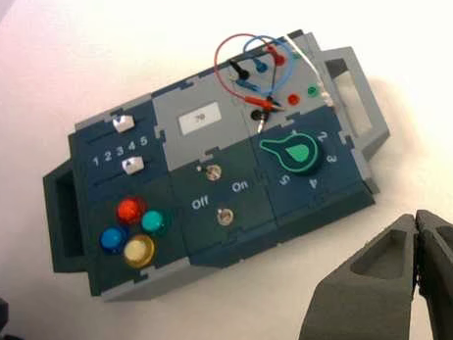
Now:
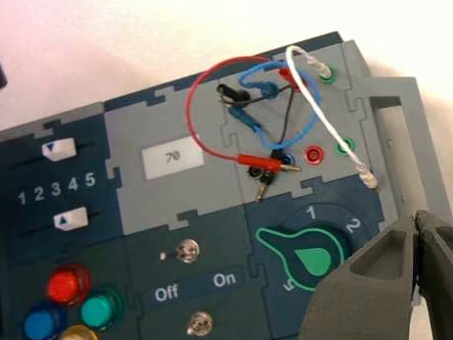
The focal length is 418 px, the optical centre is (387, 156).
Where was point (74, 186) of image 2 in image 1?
[132, 147]
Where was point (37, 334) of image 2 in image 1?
[110, 243]
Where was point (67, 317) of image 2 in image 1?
[130, 230]
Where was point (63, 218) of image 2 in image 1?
[128, 161]
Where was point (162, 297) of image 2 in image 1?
[197, 206]
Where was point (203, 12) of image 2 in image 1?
[210, 46]
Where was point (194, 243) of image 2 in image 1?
[217, 167]
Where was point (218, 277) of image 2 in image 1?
[235, 185]
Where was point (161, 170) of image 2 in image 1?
[192, 127]
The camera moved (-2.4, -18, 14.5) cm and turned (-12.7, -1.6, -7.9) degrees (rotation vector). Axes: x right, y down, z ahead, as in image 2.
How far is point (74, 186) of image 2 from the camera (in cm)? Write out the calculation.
In image 1: (132, 147)
Lens distortion: too large to triangulate
Estimated depth ≈ 32.7 cm
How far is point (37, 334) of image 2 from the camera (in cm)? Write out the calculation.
In image 1: (110, 243)
Lens distortion: small
Corrected for the turn = (110, 243) rotated by (12.7, 1.6, 7.9) degrees = (127, 112)
Disparity in y = 112 − 334 = -222 px
Pixels from centre = 112 − 156 = -44 px
Depth = (focal length × move down − pixels from centre × move ahead) ÷ disparity = (418 × (-18) − (-44) × 14.5) ÷ (-222) = (-7524 − (-638)) ÷ (-222) = -6886 ÷ (-222) = 31.0 cm
